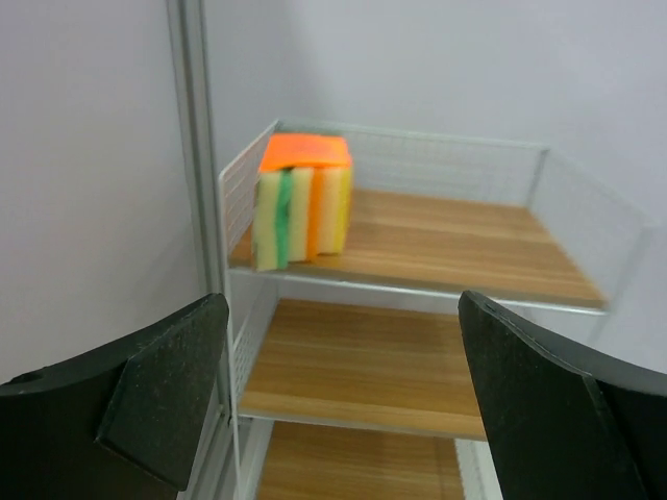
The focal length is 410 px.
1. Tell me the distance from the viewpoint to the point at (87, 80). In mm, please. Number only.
304
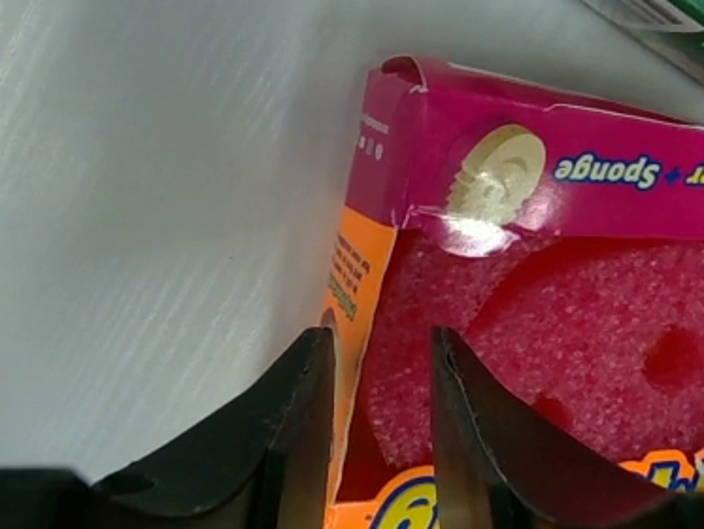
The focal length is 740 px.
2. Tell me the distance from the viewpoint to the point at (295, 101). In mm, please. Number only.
165
